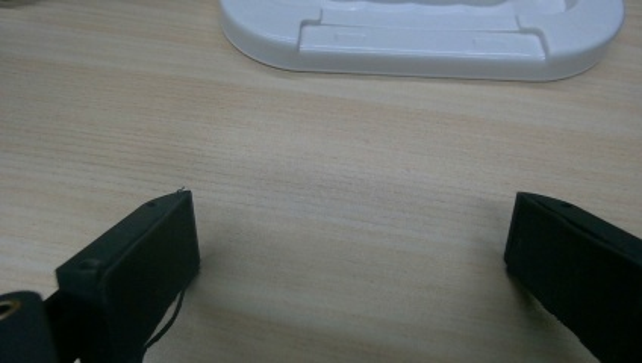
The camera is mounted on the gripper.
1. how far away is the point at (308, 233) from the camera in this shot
10.2 cm.
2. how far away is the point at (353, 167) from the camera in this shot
11.3 cm.
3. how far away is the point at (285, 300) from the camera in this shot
9.3 cm.
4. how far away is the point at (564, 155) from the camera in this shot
11.5 cm.
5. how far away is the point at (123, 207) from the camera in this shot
10.6 cm.
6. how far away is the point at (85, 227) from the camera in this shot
10.3 cm.
